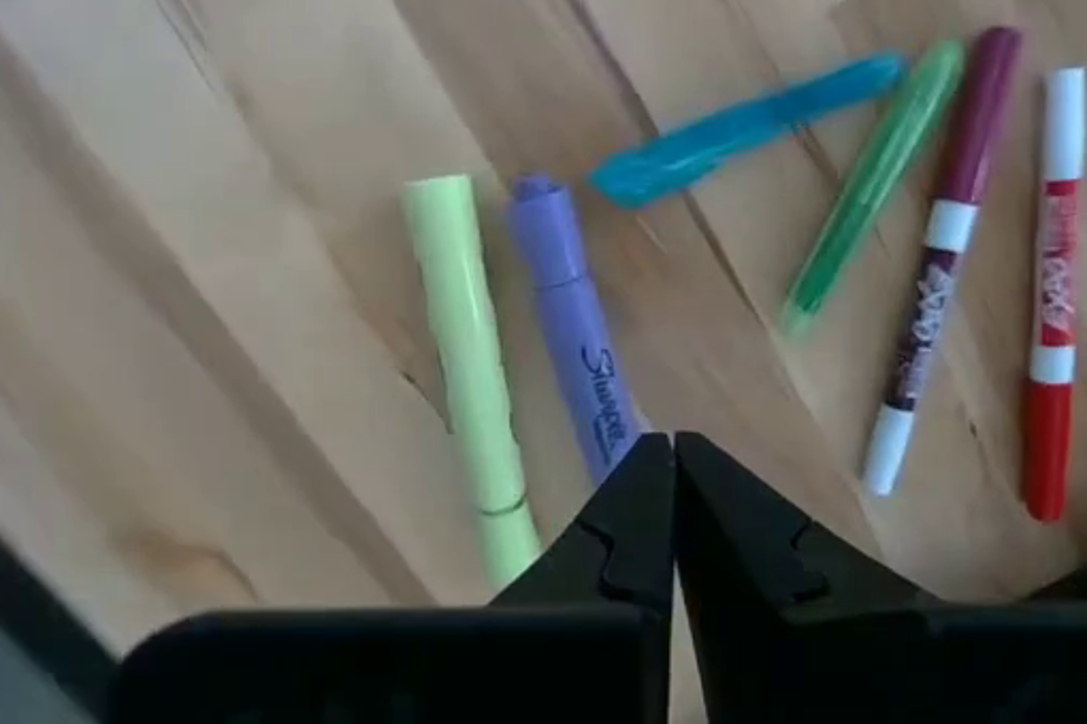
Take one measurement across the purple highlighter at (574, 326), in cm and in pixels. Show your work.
Real size ≈ 1.7 cm
Edges: (544, 336), (603, 318)
Apparent size = √((603 − 544)² + (336 − 318)²) = 62 px
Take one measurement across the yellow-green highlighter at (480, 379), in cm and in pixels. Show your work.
Real size ≈ 1.7 cm
Edges: (444, 386), (503, 375)
Apparent size = √((503 − 444)² + (386 − 375)²) = 60 px
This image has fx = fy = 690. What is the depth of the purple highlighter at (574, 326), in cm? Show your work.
Distance = focal length × real size / apparent size = 690 × 1.7 / 62 = 18.9 cm
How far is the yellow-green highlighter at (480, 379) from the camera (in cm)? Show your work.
Distance = focal length × real size / apparent size = 690 × 1.7 / 60 = 19.6 cm
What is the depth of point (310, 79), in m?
0.179
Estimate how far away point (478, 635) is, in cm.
3.5
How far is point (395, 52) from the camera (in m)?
0.179
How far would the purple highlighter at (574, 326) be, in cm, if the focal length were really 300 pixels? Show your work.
Distance = focal length × real size / apparent size = 300 × 1.7 / 62 = 8.2 cm
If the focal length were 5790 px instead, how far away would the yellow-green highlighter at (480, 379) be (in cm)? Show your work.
Distance = focal length × real size / apparent size = 5790 × 1.7 / 60 = 164.1 cm
